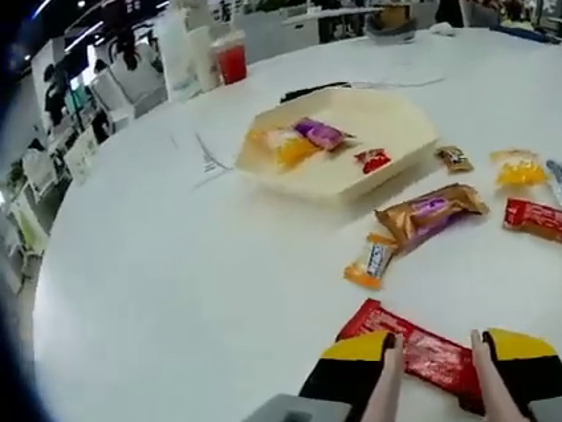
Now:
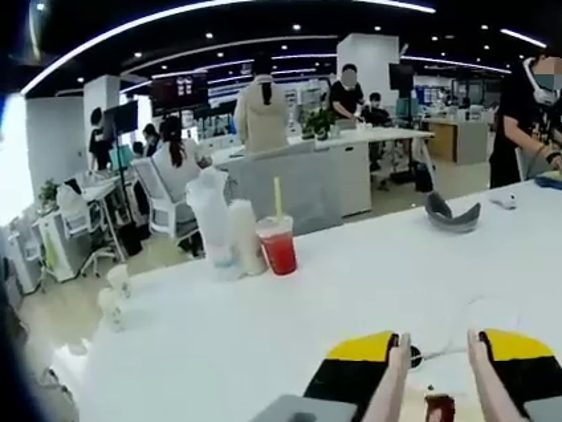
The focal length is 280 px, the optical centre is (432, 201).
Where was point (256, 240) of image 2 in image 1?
[211, 57]
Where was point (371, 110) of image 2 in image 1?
out of view
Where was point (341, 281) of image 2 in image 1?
[285, 73]
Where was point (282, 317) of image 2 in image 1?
[230, 101]
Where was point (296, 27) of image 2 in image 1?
out of view
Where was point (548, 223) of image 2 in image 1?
[484, 44]
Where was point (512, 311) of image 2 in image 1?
[440, 72]
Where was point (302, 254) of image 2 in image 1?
[252, 71]
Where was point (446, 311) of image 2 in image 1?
[377, 72]
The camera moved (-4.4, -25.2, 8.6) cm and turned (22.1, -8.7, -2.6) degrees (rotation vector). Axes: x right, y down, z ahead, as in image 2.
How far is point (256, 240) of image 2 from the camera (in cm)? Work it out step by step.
Match in image 1: (211, 57)
Lens distortion: too large to triangulate
Depth ≈ 53.9 cm
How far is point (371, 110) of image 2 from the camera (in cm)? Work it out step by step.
Match in image 1: out of view, so can't triangulate
Depth ≈ 394.1 cm
